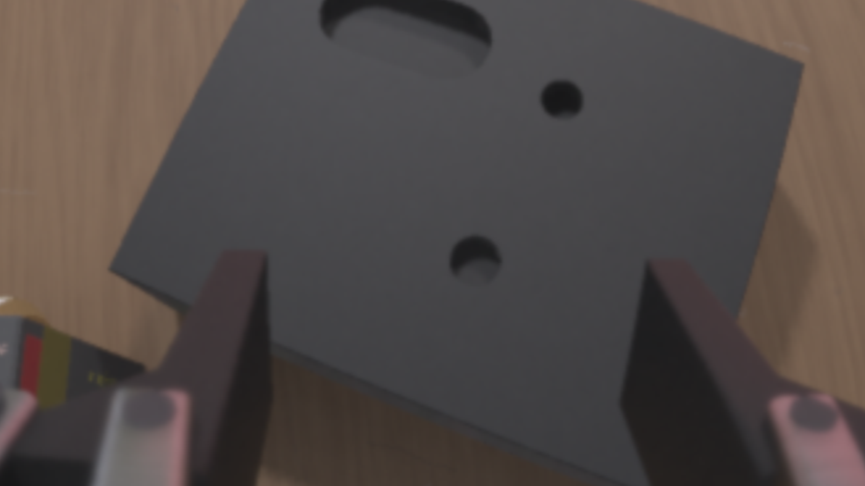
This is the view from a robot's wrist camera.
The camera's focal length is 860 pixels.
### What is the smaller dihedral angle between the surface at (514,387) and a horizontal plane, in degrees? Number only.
0

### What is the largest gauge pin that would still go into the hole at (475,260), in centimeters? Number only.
1.1

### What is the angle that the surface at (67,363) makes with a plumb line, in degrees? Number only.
0

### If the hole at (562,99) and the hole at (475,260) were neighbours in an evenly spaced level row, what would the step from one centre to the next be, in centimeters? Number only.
4.1

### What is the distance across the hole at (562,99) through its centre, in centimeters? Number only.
1.0

